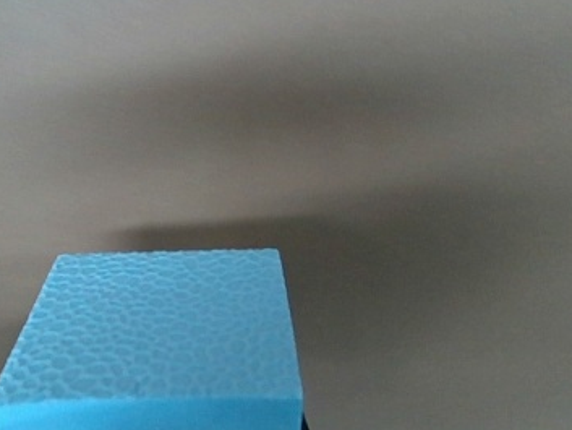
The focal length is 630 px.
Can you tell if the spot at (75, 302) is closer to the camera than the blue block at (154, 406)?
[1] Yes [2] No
[2] No
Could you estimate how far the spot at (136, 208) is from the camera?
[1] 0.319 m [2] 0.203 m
[2] 0.203 m
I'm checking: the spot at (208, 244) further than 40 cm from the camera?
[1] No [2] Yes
[1] No
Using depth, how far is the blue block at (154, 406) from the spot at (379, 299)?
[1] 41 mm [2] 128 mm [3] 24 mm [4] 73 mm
[2] 128 mm
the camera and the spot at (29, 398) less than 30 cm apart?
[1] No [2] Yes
[2] Yes
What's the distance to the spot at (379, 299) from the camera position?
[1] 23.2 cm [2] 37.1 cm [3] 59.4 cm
[1] 23.2 cm
